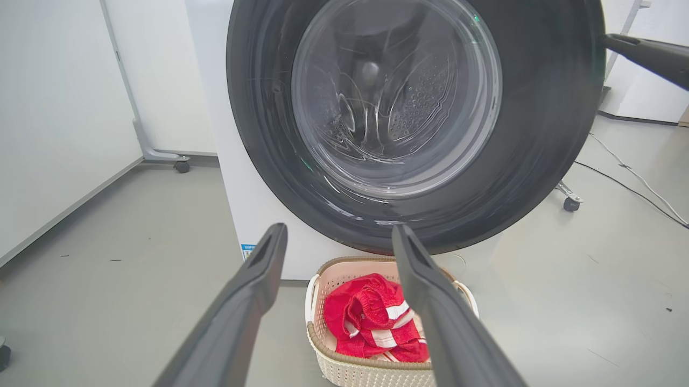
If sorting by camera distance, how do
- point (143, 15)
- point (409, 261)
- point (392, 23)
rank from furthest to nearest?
point (143, 15)
point (392, 23)
point (409, 261)

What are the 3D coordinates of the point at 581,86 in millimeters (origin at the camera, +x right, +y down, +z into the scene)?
(248, -127, 264)

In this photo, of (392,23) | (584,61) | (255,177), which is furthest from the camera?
(255,177)

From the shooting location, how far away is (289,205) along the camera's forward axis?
47.3cm

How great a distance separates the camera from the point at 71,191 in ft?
2.59

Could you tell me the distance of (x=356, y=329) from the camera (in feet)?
1.60

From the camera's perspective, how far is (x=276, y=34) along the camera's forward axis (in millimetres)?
364

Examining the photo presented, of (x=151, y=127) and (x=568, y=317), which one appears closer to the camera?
(x=568, y=317)

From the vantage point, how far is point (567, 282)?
2.356 ft

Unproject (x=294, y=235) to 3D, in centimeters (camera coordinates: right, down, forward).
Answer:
(-10.7, 6.1, 56.7)

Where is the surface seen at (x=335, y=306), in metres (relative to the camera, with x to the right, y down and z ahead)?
(-0.019, 0.197, 0.522)

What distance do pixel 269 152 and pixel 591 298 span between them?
0.88m

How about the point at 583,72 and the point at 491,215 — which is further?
the point at 491,215

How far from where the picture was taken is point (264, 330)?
558 millimetres

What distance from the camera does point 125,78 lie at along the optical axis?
986 mm

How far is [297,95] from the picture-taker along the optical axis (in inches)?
17.20

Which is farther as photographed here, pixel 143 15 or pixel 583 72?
pixel 143 15

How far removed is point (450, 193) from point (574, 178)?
1.33 metres

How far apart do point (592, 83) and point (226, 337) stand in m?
0.38

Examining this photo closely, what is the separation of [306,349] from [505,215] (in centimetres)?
44.1

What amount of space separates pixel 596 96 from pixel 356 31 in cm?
31.0

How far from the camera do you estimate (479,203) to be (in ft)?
1.26

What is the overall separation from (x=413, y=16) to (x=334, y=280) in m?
0.48
